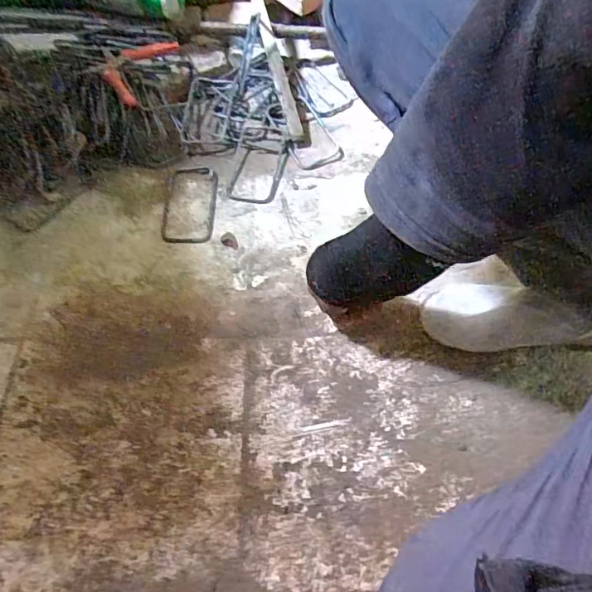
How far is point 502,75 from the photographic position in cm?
27.5

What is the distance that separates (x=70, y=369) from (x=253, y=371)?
0.234 metres

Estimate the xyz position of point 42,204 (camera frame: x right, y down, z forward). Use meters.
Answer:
(-0.384, -0.139, 0.752)

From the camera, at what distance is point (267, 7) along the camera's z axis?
943 mm

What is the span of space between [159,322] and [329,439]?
272mm

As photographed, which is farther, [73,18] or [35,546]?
[73,18]

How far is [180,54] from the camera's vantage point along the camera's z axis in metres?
0.857

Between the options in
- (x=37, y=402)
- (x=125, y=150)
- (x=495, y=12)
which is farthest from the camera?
(x=125, y=150)

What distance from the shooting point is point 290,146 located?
2.717 ft

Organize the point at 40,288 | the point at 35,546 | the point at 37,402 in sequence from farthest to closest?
the point at 40,288 → the point at 37,402 → the point at 35,546

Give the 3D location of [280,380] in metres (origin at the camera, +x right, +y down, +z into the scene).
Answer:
(-0.020, 0.107, 0.631)

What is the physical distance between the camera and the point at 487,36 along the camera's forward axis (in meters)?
0.275

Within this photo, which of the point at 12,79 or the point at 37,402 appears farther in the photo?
the point at 12,79

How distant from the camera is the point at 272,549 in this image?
0.532 meters

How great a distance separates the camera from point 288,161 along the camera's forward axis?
0.815 m

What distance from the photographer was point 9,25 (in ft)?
2.744

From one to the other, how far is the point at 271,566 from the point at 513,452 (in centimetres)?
30.6

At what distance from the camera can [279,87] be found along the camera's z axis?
31.62 inches

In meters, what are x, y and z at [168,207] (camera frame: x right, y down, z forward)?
(-0.198, -0.137, 0.770)

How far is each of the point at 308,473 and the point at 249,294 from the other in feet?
0.826

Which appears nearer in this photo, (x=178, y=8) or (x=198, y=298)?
(x=198, y=298)

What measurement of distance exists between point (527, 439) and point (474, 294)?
187 millimetres

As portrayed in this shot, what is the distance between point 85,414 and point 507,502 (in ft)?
1.622
